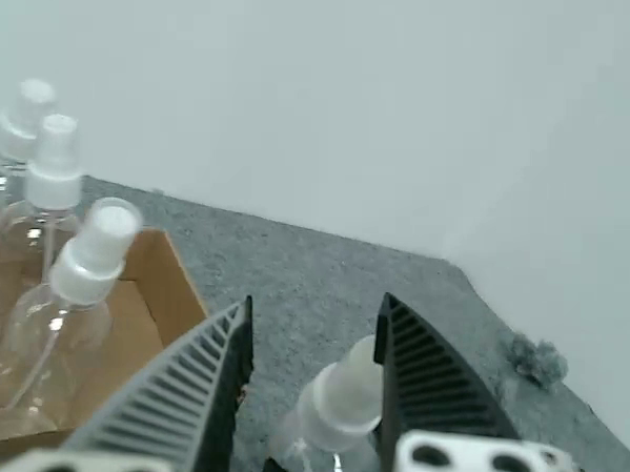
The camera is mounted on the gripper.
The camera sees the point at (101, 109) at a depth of 490 mm.
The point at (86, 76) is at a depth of 466 mm.
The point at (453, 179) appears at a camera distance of 751 mm.
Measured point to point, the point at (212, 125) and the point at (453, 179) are 393 mm apart.
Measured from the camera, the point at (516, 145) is 742 mm away.
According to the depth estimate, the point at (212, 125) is 552 mm from the camera.
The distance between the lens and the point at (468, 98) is 654 mm.
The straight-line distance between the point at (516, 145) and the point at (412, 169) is 174 mm.
